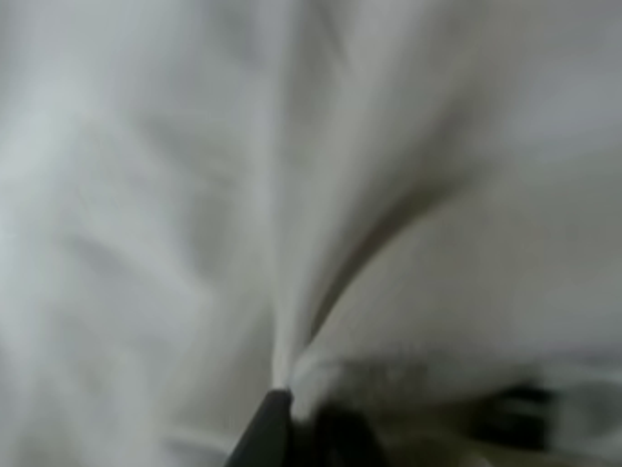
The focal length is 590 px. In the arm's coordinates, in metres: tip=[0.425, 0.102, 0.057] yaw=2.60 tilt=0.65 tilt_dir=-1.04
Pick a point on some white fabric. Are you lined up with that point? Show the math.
White fabric: at (381, 142)
Spot straight below the gripper: (458, 306)
Offset right in the image ≈ -0.024 m
Offset up in the image ≈ 0.042 m
Image right, in the arm's axes = (cos(yaw), sin(yaw)) = (cos(2.60), sin(2.60)) = (-0.857, 0.516)
Image up, in the arm's axes = (-sin(yaw), cos(yaw)) = (-0.516, -0.857)
Move = offset right · image right + offset up · image up = -0.024 · (-0.857, 0.516) + 0.042 · (-0.516, -0.857) = (-0.001, -0.048) m
Goal = tip + move = (0.425, 0.102) + (-0.001, -0.048) = (0.424, 0.054) m
Distance to move = √((-0.001)² + (-0.048)²) = 0.048 m
Lined up (within 0.02 m)? 0.048 ≥ 0.02, so no
